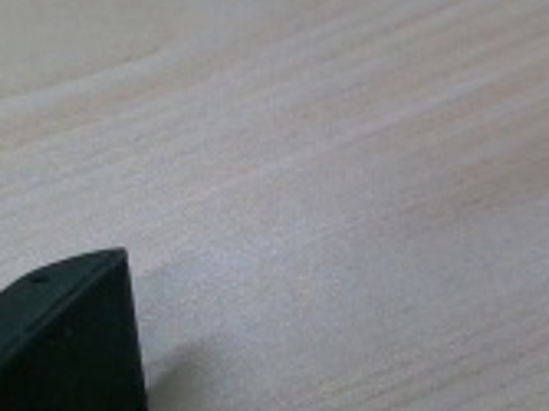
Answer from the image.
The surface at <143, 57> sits 0.134 m from the camera.
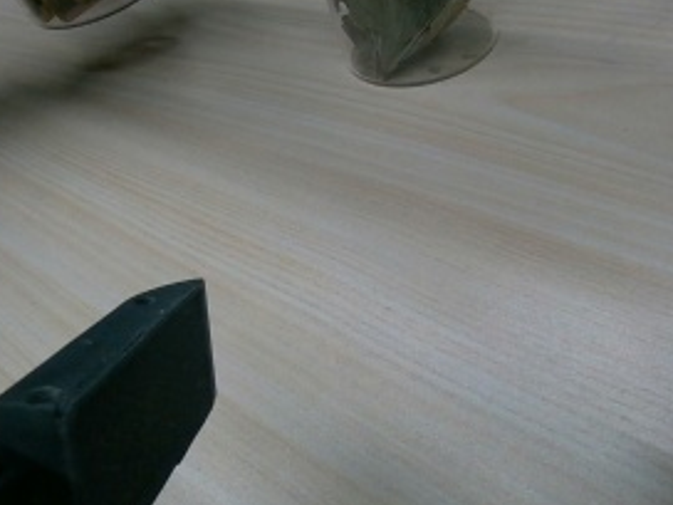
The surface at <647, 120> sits 0.161 m from the camera.
